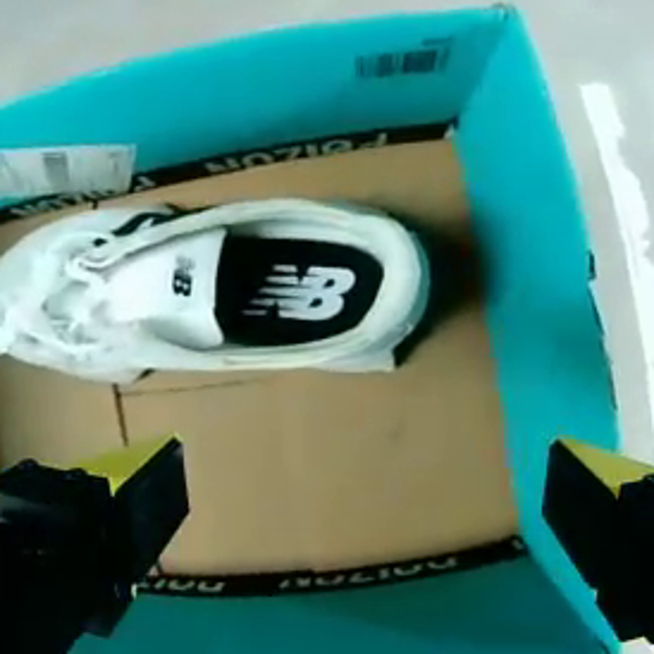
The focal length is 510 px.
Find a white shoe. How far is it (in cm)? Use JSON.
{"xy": [211, 290], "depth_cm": 21.5}
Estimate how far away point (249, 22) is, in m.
1.178
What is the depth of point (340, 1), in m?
1.189
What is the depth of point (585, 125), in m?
1.151
